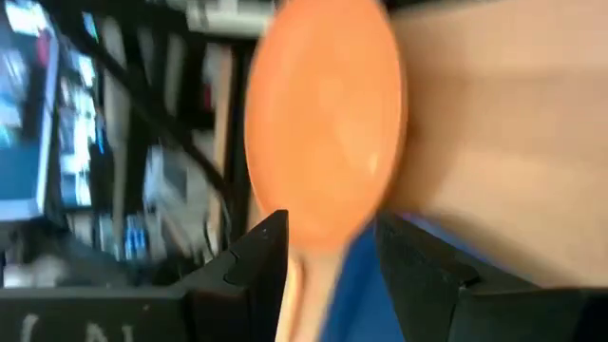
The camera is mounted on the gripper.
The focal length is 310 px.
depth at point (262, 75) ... 35.7 cm
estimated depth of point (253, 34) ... 37.5 cm
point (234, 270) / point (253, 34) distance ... 36.8 cm
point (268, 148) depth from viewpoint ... 36.9 cm
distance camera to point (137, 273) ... 42.0 cm
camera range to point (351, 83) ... 27.4 cm
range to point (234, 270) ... 6.4 cm
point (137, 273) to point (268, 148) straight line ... 25.6 cm
